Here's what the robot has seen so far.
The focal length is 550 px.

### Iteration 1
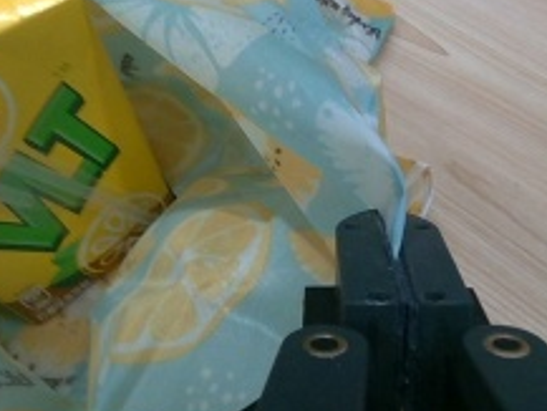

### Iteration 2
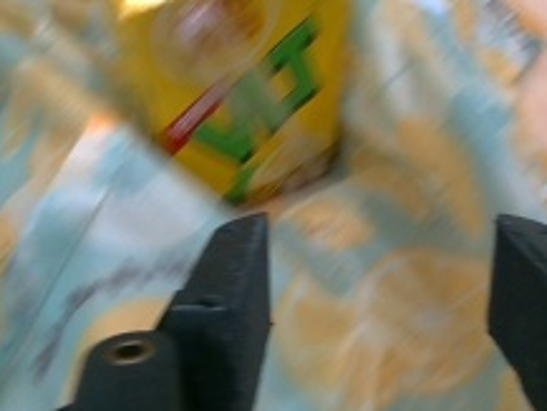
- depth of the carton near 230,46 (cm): 15.4
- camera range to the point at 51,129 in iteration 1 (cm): 14.9
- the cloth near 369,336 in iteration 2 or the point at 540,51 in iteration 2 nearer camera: cloth near 369,336 in iteration 2
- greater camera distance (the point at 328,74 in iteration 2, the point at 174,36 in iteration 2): point at 328,74 in iteration 2
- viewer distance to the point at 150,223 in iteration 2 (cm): 16.3
